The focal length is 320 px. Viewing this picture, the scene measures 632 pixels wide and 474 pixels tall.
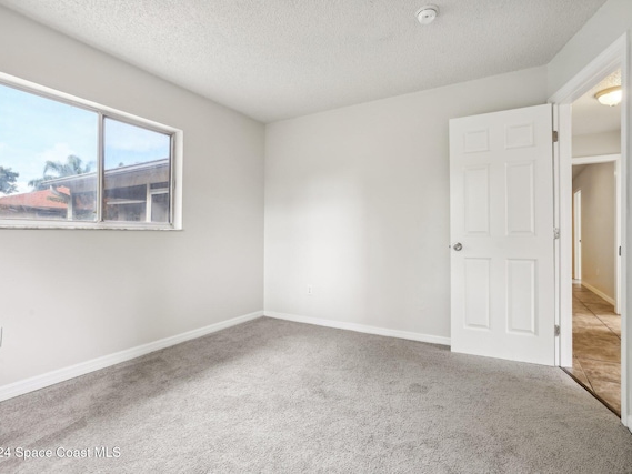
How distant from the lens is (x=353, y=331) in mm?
3458

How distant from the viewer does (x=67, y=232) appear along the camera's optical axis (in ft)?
7.66

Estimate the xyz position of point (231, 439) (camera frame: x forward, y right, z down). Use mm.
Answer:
(1619, -418, 1008)

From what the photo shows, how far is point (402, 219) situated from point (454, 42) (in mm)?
1537

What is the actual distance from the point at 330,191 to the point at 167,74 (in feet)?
6.24

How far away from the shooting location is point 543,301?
2.48 m

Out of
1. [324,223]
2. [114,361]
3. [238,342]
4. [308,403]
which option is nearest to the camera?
[308,403]

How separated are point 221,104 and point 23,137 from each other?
1.80m

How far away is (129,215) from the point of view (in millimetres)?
2812

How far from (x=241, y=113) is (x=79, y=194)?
77.6 inches

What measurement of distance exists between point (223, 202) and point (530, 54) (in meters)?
3.10

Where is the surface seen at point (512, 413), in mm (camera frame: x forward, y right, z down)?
(1798, 1120, 1004)

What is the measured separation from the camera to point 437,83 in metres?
2.98

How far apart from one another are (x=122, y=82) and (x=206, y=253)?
5.43ft

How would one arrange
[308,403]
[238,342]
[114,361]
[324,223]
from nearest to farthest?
[308,403]
[114,361]
[238,342]
[324,223]

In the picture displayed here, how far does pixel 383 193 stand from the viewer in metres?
3.33

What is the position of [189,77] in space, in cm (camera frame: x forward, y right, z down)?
(290, -112, -142)

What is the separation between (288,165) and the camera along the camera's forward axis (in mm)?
3971

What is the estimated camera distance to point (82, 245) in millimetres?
2417

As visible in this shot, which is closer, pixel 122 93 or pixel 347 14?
pixel 347 14

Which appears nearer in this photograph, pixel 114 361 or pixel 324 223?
pixel 114 361

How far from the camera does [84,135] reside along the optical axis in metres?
2.51
